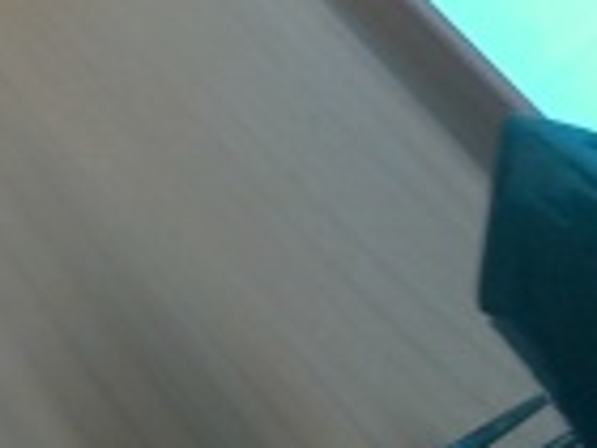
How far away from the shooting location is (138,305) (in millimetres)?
149

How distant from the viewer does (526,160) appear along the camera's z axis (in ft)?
0.321

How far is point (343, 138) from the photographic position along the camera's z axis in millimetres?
162

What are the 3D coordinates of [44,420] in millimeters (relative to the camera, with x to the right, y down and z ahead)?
(-39, 30, 142)

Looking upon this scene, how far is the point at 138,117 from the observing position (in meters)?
0.158

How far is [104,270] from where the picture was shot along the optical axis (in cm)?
15.0

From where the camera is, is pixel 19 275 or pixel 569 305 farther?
pixel 19 275

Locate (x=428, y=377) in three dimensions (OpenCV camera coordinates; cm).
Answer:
(1.9, 2.3, 15.3)

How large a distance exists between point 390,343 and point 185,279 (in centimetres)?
3.3

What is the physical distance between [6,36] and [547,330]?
10.6cm

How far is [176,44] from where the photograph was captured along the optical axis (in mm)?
163

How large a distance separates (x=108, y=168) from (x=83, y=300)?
0.023 metres

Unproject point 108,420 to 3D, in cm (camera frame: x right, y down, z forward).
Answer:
(-2.9, 3.0, 14.4)

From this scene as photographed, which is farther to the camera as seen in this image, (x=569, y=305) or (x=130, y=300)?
(x=130, y=300)

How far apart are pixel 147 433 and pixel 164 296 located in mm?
21

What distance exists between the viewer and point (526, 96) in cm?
17.3

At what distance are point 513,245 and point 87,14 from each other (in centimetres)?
9.3

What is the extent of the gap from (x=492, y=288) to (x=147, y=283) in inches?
2.50

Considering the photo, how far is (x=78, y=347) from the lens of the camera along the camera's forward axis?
0.146m

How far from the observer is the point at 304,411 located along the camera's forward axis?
0.149 meters
